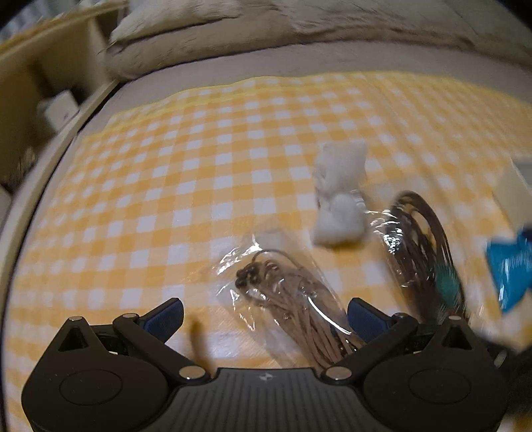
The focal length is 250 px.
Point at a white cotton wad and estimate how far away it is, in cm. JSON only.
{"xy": [338, 173], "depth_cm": 16.9}
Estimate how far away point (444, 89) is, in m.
0.293
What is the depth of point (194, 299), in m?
0.165
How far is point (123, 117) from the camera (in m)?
0.344
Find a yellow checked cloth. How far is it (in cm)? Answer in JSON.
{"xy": [159, 192], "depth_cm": 22.9}
